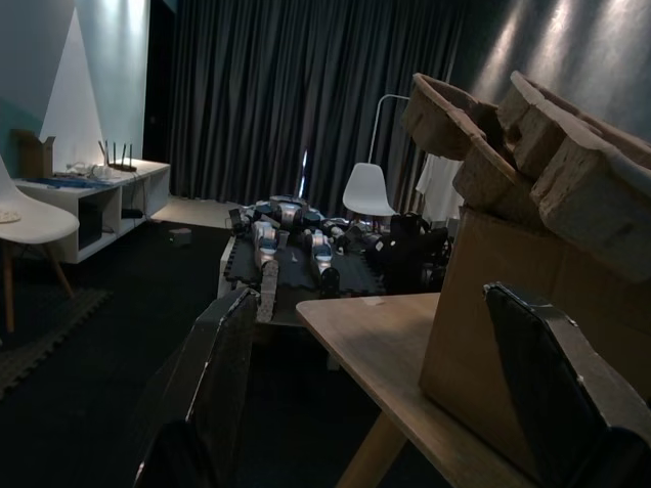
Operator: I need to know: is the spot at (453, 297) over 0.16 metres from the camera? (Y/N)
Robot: Y
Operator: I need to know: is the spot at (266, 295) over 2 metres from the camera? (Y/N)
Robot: N
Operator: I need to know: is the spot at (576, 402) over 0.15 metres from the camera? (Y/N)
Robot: N
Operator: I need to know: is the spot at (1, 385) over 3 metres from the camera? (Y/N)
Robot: N
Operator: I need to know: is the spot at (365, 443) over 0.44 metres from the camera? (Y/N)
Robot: Y
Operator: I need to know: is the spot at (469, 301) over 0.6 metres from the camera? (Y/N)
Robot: N
